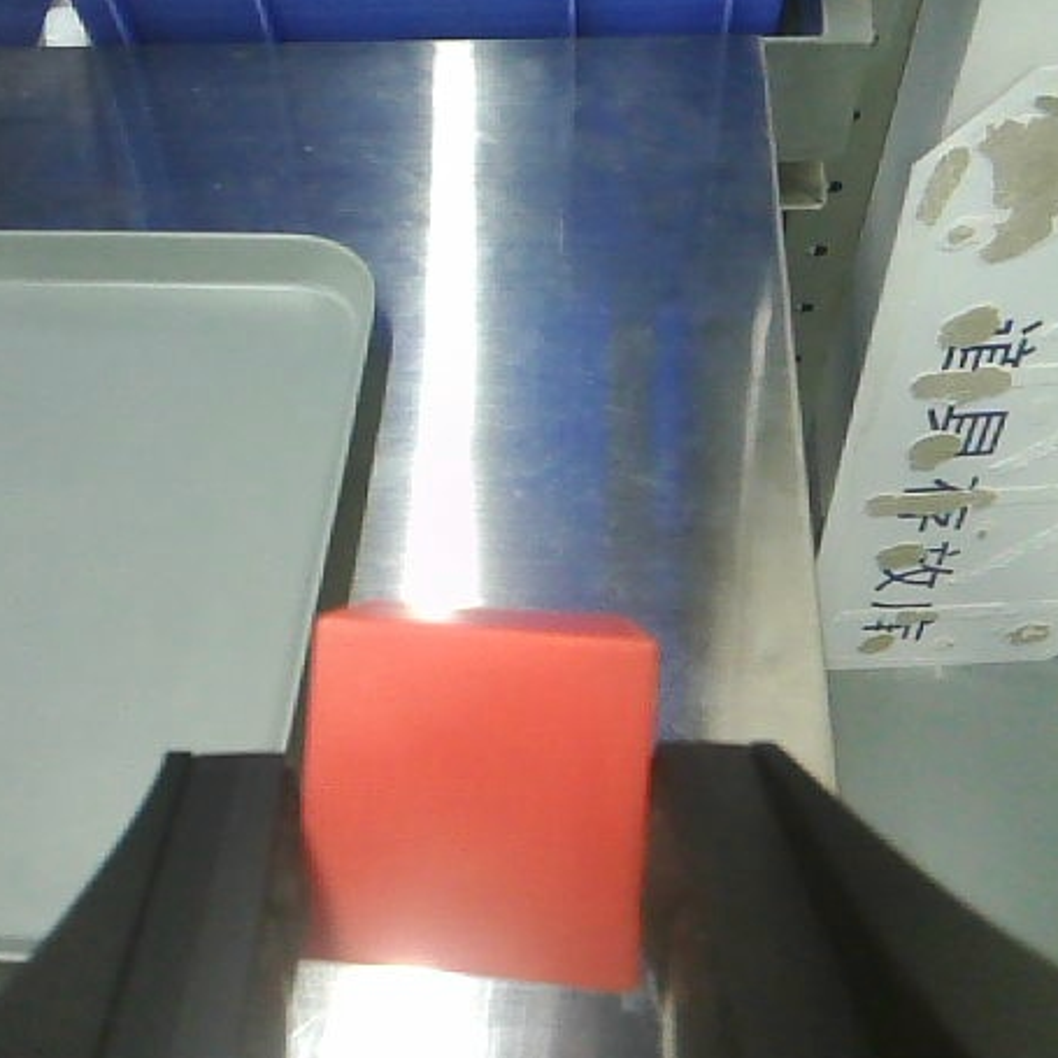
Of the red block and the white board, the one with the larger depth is the white board.
